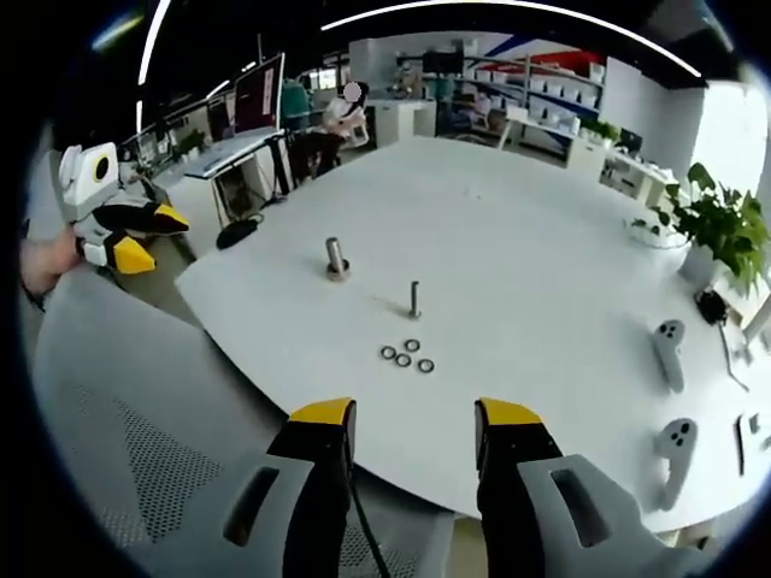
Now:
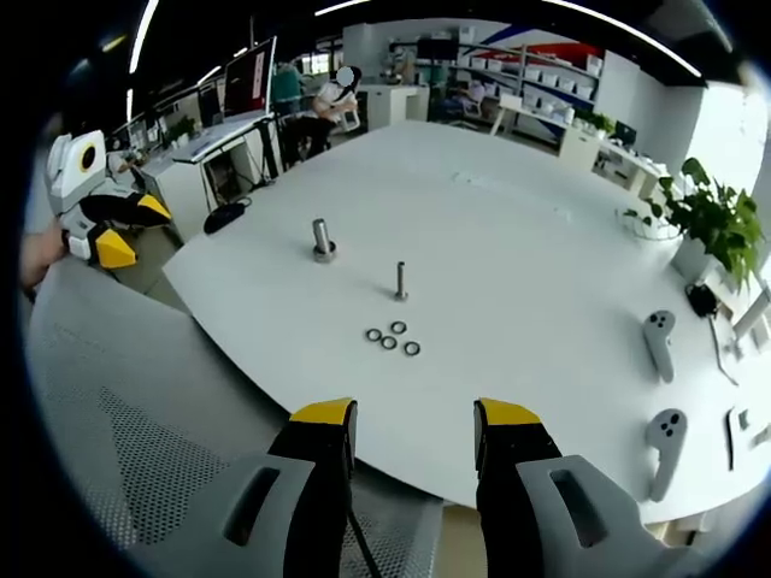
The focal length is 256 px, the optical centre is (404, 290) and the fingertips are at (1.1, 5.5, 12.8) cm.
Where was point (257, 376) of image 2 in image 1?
[270, 391]
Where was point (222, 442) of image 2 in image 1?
[230, 453]
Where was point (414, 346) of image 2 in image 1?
[428, 363]
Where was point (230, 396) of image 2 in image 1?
[242, 411]
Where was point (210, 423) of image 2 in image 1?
[221, 435]
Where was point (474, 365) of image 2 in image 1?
[485, 380]
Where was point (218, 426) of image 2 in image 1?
[229, 438]
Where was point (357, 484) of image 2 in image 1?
[368, 498]
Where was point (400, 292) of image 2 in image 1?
[414, 310]
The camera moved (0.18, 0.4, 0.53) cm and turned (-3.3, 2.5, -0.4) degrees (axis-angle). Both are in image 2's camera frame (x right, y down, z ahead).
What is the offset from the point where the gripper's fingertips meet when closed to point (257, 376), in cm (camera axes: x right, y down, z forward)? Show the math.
Match in image 1: (270, 391)
Lens distortion: too large to triangulate
Depth by eye ≈ 24.9 cm
Right of the camera ≈ -17.2 cm
Down from the camera ≈ 10.0 cm
From the fingertips = (right, down, depth) - fingertips = (-17.2, 10.0, 24.9) - (1.1, 5.5, 12.8) = (-18.3, 4.5, 12.1) cm
Would closing now pinch that exact spot? no
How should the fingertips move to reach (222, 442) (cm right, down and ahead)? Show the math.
Match in image 1: (230, 453)
Lens distortion: too large to triangulate
Depth by eye ≈ 18.9 cm
Right of the camera ≈ -20.2 cm
Down from the camera ≈ 16.9 cm
From the fingertips = (right, down, depth) - fingertips = (-20.2, 16.9, 18.9) - (1.1, 5.5, 12.8) = (-21.3, 11.4, 6.1) cm
Would closing now pinch that exact spot? no
